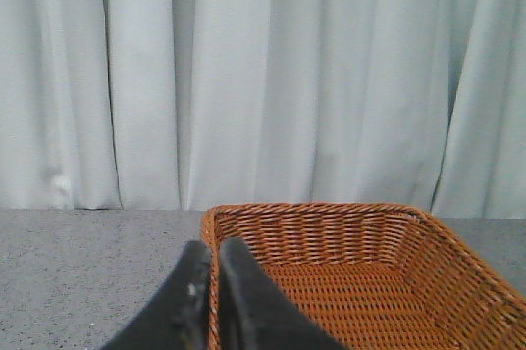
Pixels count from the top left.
- Is the brown basket located at (x=369, y=276) leftward or rightward of the gripper?
= right
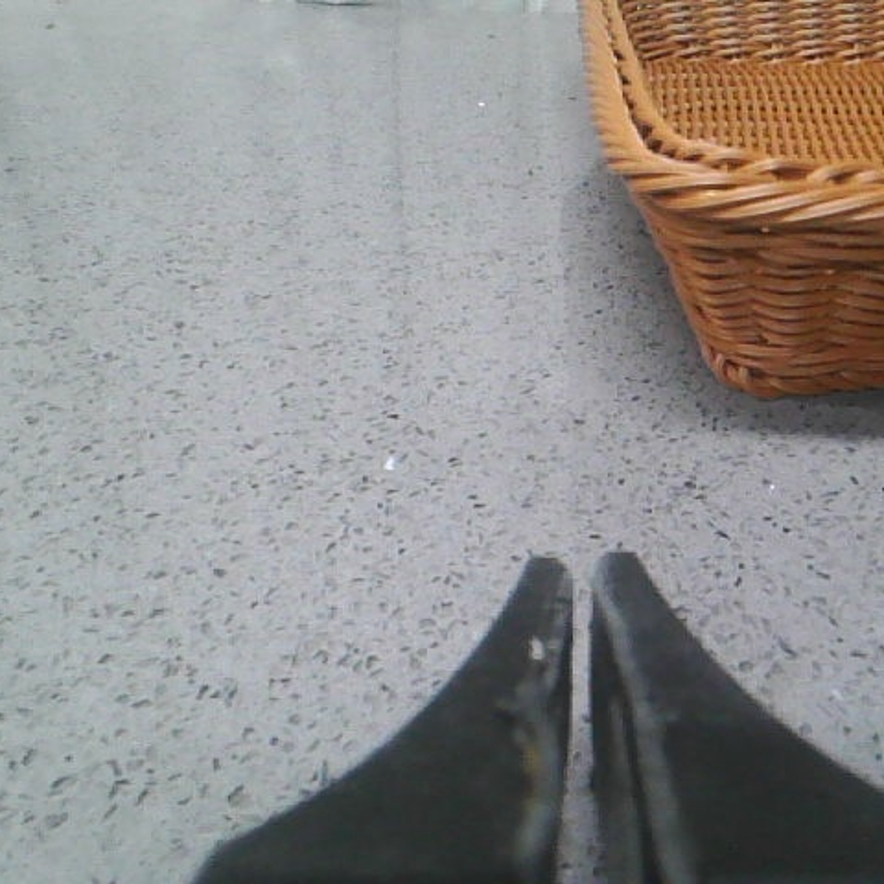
- Is the brown basket located at (x=873, y=242) leftward or rightward of the gripper?
= right
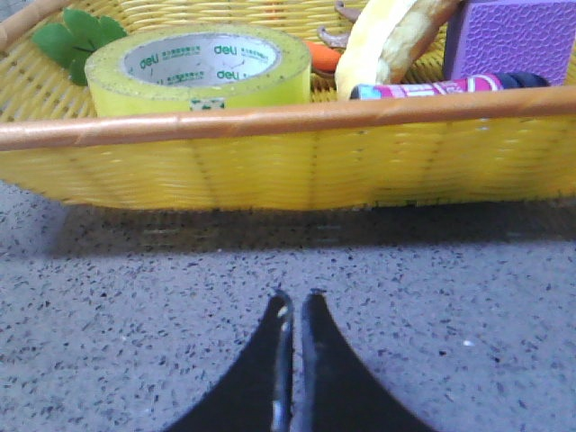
- Is the banana located at (x=387, y=46) leftward or rightward of the gripper?
= right
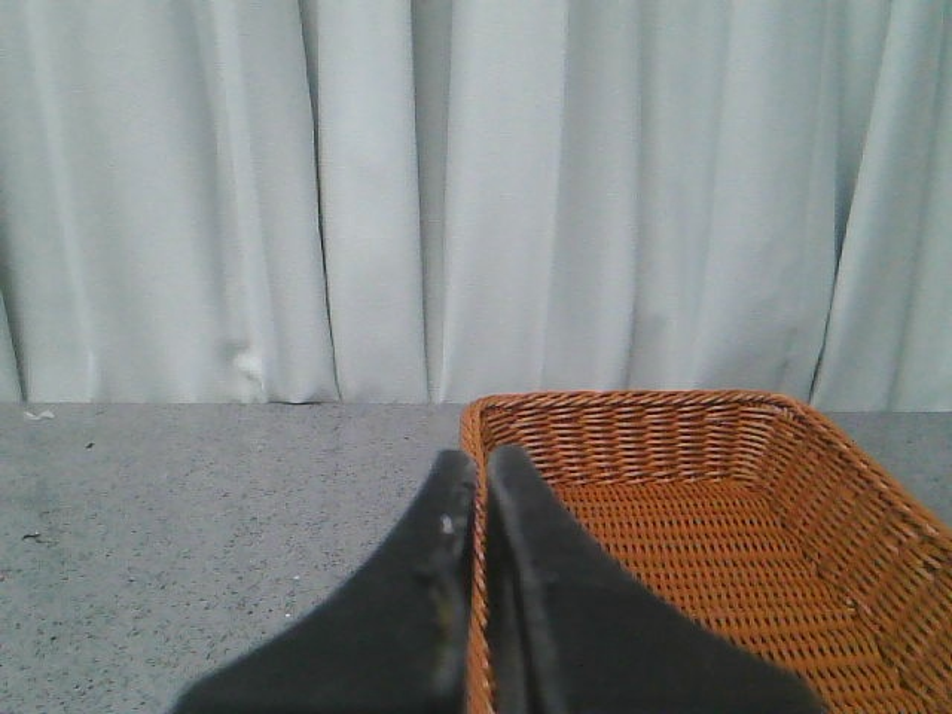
- Is the brown wicker basket located at (x=775, y=446) leftward or rightward of the gripper?
= right
